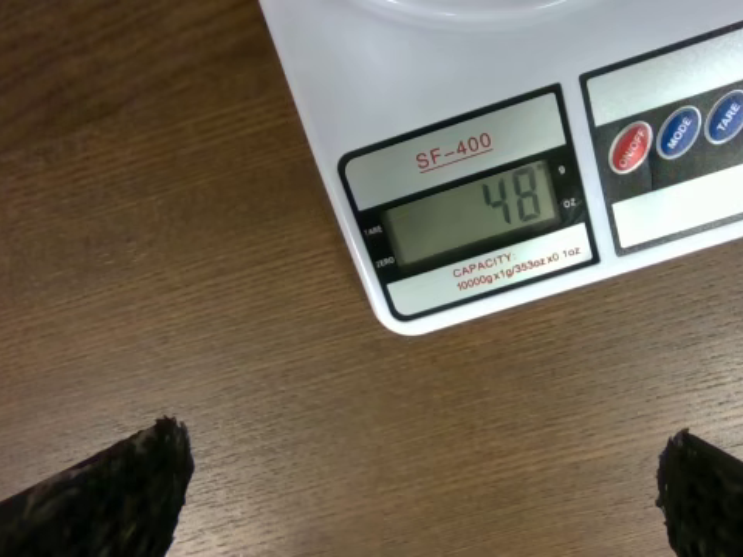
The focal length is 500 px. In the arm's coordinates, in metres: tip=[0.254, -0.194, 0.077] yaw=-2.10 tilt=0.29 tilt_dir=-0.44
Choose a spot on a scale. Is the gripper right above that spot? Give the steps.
Scale: at (559, 141)
Spot straight below the gripper: (438, 332)
Gap right in the image: about 0.036 m
Gap up in the image: about 0.065 m
Image right, in the arm's axes = (cos(yaw), sin(yaw)) = (cos(-2.10), sin(-2.10)) = (-0.505, -0.863)
Image up, in the arm's axes = (-sin(yaw), cos(yaw)) = (0.863, -0.505)
Move = gap right * image right + gap up * image up = 0.036 * (-0.505, -0.863) + 0.065 * (0.863, -0.505) = (0.038, -0.064) m
Target = tip + move = (0.254, -0.194) + (0.038, -0.064) = (0.292, -0.258) m
Length of the move = sqrt(0.038^2 + (-0.064)^2) = 0.074 m
Lined up (within 0.02 m)? 0.074 >= 0.02, so no
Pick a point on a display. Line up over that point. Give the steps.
Display: at (503, 203)
Spot straight below the gripper: (438, 332)
Gap right in the image: about 0.020 m
Gap up in the image: about 0.047 m
Image right, in the arm's axes = (cos(yaw), sin(yaw)) = (cos(-2.10), sin(-2.10)) = (-0.505, -0.863)
Image up, in the arm's axes = (-sin(yaw), cos(yaw)) = (0.863, -0.505)
Move = gap right * image right + gap up * image up = 0.020 * (-0.505, -0.863) + 0.047 * (0.863, -0.505) = (0.030, -0.041) m
Target = tip + move = (0.254, -0.194) + (0.030, -0.041) = (0.284, -0.235) m
Length of the move = sqrt(0.030^2 + (-0.041)^2) = 0.051 m
Lined up already (within 0.02 m)? 0.051 >= 0.02, so no
